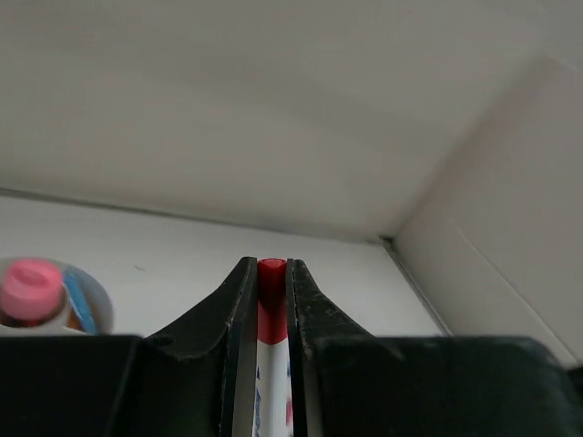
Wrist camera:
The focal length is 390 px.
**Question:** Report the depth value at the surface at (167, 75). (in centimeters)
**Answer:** 54.1cm

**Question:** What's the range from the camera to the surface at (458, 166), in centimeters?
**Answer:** 87.6cm

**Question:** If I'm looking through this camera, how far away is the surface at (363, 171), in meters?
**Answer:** 0.801m

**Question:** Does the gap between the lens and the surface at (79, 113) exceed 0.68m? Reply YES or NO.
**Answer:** NO

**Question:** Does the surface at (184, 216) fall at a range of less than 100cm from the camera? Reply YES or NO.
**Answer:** YES

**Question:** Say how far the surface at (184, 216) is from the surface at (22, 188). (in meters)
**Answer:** 0.253m

